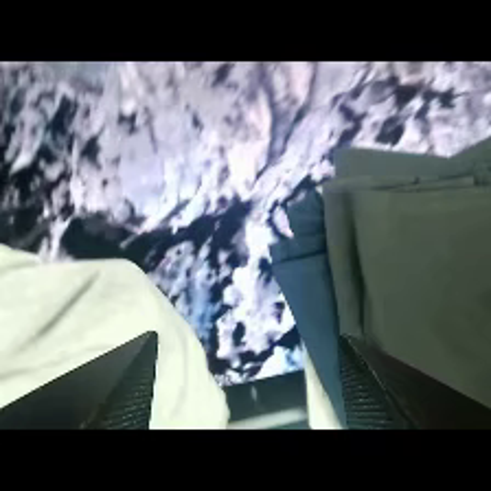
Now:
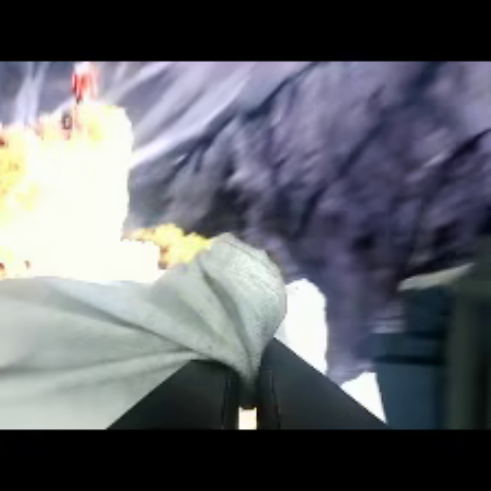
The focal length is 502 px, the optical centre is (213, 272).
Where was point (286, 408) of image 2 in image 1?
on the gripper
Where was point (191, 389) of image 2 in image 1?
on the gripper
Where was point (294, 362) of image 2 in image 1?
on the gripper
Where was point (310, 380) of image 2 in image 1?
on the gripper
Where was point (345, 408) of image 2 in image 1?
on the gripper
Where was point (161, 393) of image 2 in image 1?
on the gripper
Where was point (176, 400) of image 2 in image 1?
on the gripper
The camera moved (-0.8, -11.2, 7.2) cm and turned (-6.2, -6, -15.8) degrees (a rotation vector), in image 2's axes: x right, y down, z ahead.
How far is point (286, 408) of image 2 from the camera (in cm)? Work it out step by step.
In image 1: it moves with the camera, so can't triangulate
Depth by eye: about 11.2 cm
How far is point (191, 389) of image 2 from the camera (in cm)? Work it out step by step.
In image 1: it moves with the camera, so can't triangulate
Depth by eye: about 11.9 cm
